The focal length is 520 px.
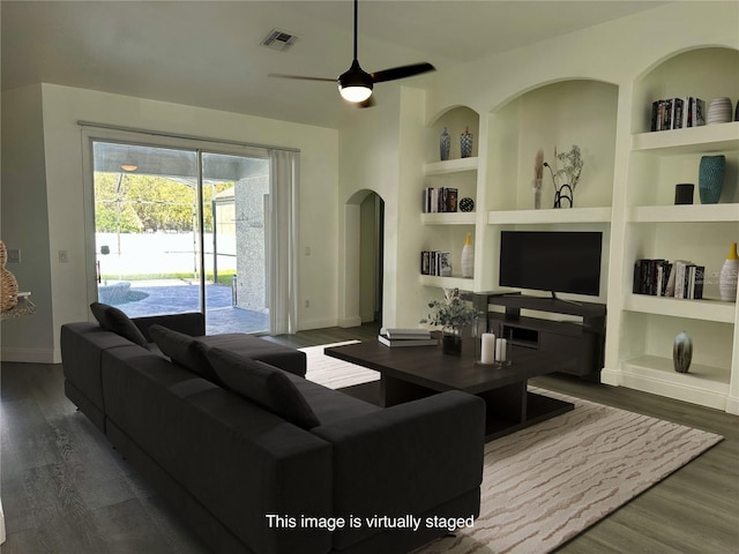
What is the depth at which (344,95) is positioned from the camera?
3484mm

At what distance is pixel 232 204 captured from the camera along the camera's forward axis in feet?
21.3

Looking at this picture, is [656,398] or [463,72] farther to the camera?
[463,72]

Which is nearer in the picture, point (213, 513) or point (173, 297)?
point (213, 513)

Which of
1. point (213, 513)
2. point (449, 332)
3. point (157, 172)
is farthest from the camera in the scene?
point (157, 172)

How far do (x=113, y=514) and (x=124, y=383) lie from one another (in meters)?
0.61

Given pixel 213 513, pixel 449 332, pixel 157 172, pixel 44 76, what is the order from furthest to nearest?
pixel 157 172 > pixel 44 76 > pixel 449 332 > pixel 213 513

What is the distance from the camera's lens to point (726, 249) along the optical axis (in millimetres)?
4258

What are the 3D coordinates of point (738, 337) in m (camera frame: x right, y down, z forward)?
(2.72, 0.45, 3.82)

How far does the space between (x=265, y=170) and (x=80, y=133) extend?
2.14 meters

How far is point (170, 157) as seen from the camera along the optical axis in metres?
5.89

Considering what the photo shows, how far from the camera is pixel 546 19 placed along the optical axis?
443 centimetres

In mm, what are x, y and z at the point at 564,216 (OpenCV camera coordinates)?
(1821, -567, 4840)

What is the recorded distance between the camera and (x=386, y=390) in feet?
11.8

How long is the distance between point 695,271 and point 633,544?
267 centimetres

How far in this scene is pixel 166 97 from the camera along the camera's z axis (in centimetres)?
563

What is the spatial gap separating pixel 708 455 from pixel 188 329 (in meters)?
3.92

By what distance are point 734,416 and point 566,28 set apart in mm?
3468

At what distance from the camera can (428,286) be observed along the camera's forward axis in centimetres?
658

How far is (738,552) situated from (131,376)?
286 centimetres

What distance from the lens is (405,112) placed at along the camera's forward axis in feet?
20.0

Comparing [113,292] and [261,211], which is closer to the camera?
[113,292]

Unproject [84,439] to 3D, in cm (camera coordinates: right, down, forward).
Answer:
(-182, 103, 330)
